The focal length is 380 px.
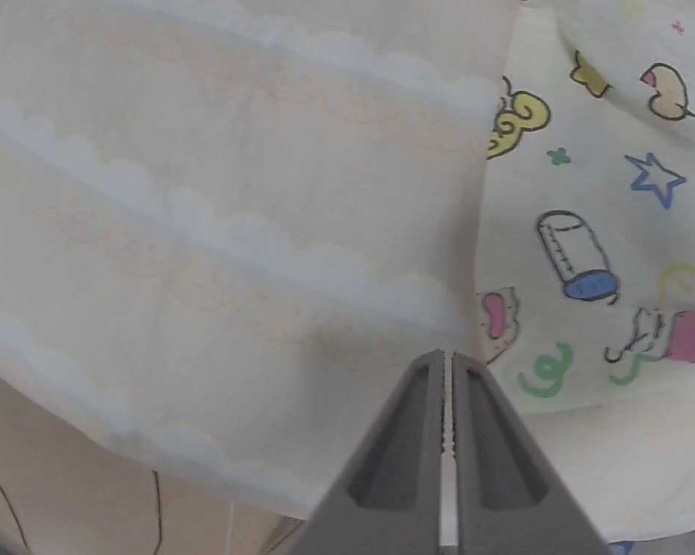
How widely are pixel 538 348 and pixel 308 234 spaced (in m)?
0.085

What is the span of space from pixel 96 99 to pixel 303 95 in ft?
0.298

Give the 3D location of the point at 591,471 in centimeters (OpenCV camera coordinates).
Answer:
(8.3, 7.8, 12.2)

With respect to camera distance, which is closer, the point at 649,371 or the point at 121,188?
the point at 649,371

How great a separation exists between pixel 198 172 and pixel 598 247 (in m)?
0.141

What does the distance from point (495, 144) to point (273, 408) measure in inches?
4.64

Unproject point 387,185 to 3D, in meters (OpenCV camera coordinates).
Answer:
(0.013, -0.031, 0.127)

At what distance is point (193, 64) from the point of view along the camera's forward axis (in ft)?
0.449

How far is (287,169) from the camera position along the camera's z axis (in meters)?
0.131

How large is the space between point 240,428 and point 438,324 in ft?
0.249

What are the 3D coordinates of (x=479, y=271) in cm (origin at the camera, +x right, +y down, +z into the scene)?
(4.2, -0.1, 12.2)

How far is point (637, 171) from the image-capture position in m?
0.110

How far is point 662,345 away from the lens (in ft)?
0.332

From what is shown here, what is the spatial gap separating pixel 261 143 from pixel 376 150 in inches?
1.62

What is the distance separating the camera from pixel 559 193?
0.114m

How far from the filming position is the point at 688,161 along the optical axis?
0.105 meters

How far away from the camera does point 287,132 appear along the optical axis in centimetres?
13.2

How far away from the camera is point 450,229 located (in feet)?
0.408

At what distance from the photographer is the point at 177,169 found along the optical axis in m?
0.135
